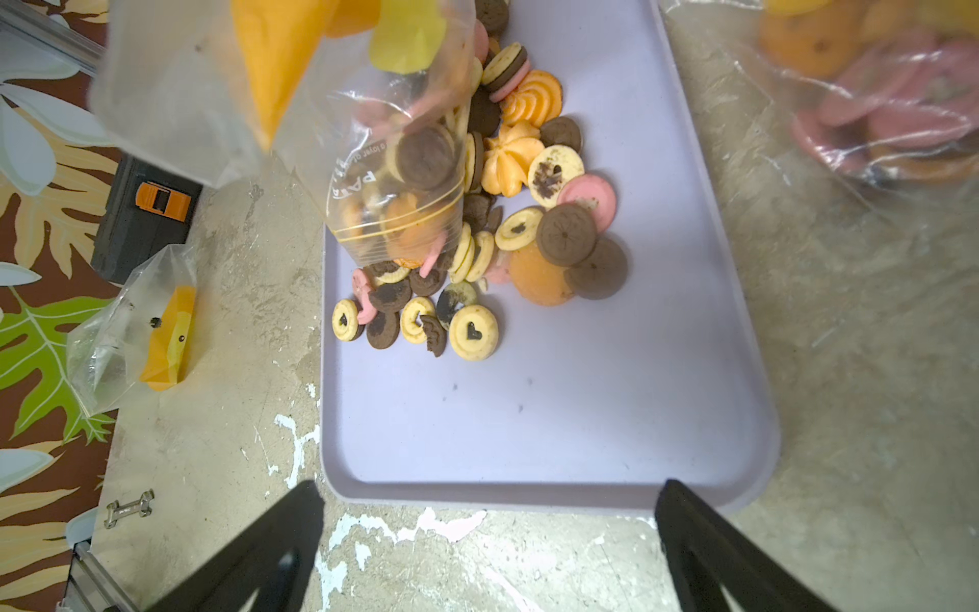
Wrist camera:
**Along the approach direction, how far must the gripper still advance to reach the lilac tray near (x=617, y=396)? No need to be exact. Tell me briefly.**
0.07 m along the approach axis.

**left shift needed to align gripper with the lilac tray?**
no

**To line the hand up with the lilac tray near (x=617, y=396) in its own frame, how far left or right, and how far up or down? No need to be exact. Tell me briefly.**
It's 0.06 m right and 0.02 m down.

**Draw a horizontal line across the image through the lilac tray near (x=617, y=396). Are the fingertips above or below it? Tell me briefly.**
In the image, the fingertips are below the lilac tray near (x=617, y=396).

